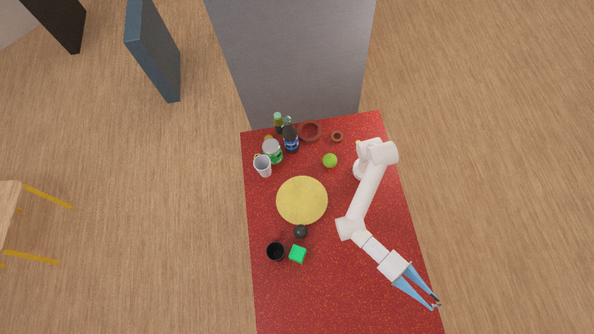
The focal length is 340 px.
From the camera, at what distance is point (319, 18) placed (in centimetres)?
137.7

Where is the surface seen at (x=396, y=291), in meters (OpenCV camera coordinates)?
(0.352, 0.444, 1.203)

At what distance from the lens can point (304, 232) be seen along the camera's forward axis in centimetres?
126.3

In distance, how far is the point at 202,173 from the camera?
2.432 metres

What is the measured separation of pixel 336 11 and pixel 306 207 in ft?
2.603

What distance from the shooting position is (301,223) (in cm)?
131.5

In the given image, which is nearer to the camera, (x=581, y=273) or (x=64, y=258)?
(x=581, y=273)

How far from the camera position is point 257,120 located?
6.532 ft

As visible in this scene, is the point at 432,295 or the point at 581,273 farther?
the point at 581,273

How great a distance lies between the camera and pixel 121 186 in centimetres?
243.8

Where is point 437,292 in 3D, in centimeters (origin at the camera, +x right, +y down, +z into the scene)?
(83.2, 74.2, 200.1)

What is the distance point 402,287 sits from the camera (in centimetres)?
100.7

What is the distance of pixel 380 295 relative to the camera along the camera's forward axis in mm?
1202

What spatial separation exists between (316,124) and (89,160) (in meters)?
1.969

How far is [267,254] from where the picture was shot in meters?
1.200

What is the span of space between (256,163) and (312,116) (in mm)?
766

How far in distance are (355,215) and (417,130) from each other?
5.209 feet

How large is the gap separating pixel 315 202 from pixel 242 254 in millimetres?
1013

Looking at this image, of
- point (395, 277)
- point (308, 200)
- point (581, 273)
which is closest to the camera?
point (395, 277)

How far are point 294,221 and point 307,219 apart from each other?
0.049 m

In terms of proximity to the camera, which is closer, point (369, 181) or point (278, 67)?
point (369, 181)

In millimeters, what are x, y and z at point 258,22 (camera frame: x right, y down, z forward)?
(-155, -577, 1355)

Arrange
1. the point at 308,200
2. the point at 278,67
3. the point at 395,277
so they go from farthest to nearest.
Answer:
the point at 278,67, the point at 308,200, the point at 395,277
